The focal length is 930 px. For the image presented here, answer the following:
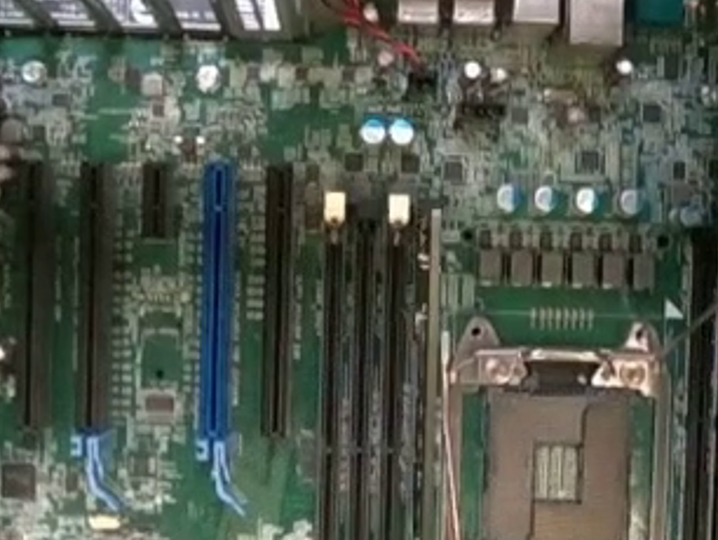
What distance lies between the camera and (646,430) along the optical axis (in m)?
0.313

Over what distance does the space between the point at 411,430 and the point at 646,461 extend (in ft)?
0.266

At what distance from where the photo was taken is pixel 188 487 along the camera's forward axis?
30.8cm

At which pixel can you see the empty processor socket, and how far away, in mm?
(557, 461), 310 mm

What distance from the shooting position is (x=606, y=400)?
12.27 inches

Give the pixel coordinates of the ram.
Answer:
(435, 416)

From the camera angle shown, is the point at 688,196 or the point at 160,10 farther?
the point at 688,196

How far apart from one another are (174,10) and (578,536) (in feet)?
0.709

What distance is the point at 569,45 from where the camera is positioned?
0.295 metres

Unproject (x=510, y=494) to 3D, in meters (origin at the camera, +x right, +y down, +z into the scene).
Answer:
(0.051, 0.076, 0.309)

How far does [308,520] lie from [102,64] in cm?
16.9

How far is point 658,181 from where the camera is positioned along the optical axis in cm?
31.7

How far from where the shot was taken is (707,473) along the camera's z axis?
312 millimetres

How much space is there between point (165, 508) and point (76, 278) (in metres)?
0.083

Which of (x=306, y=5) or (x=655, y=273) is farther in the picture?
(x=655, y=273)

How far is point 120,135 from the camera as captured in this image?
1.026ft

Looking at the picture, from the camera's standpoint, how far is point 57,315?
30.9 centimetres

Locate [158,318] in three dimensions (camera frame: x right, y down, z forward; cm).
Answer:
(-6.8, 1.7, 31.1)
